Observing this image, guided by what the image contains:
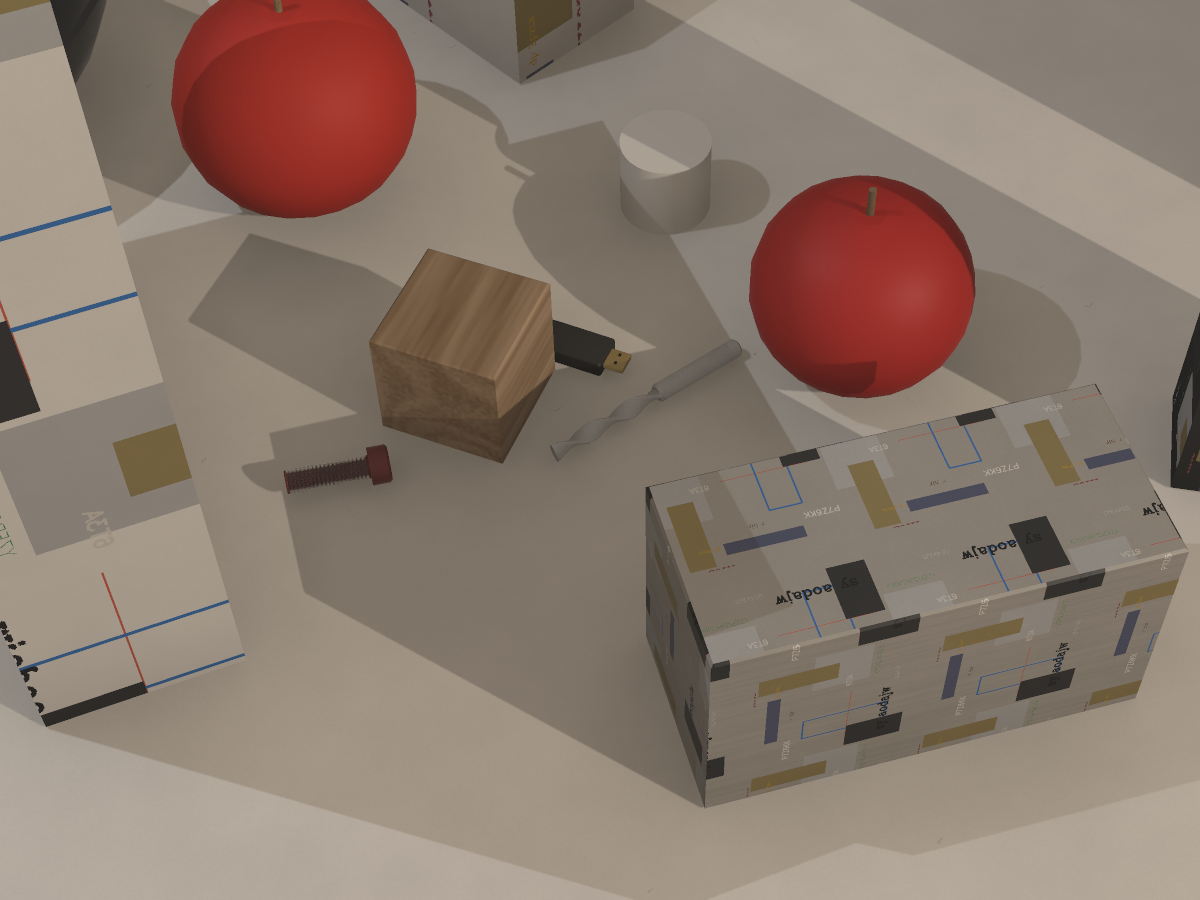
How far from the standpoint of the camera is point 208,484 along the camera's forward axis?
0.643 m

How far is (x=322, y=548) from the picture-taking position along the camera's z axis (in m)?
0.627

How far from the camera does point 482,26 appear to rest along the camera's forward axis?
75.2 centimetres

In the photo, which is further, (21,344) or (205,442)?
(205,442)

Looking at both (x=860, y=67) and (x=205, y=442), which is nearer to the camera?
(x=205, y=442)

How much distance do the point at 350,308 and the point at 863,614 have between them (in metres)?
0.248

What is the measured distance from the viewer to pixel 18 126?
0.425 metres

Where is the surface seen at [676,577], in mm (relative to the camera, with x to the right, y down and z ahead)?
(20, 34, 529)

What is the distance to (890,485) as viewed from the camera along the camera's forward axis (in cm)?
54.3

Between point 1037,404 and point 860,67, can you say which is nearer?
point 1037,404

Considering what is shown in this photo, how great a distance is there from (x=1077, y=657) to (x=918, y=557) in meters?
0.064

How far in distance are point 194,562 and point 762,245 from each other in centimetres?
20.6

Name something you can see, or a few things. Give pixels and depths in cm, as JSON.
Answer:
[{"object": "bolt", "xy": [348, 470], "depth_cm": 63.5}]

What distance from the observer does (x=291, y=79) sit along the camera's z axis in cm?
65.7

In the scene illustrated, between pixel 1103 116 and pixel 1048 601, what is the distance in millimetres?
275

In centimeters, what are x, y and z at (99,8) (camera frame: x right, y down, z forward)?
(-17.4, -15.3, 69.6)

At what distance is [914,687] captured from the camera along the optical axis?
54.6 centimetres

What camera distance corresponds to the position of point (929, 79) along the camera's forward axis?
75.5 cm
